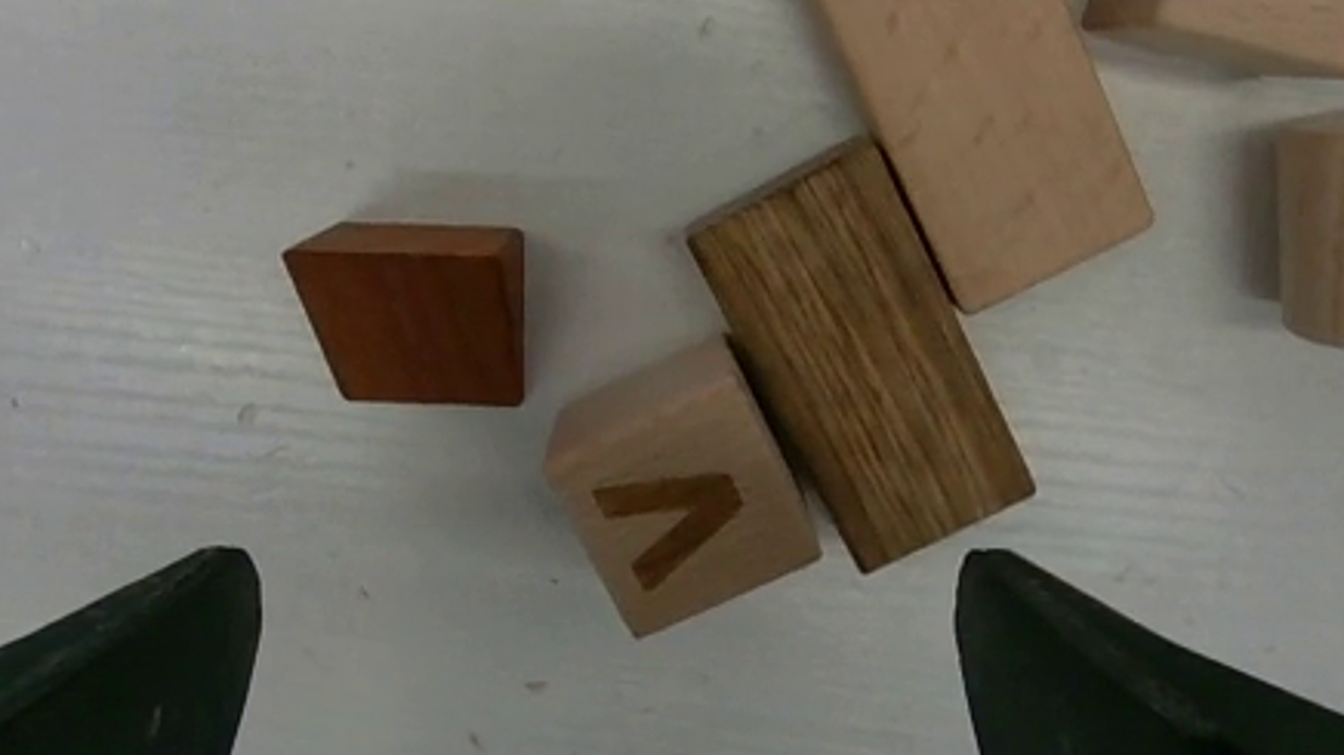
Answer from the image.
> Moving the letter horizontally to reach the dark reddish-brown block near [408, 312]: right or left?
left
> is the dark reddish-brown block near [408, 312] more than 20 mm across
yes
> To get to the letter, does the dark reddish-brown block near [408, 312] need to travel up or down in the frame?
down
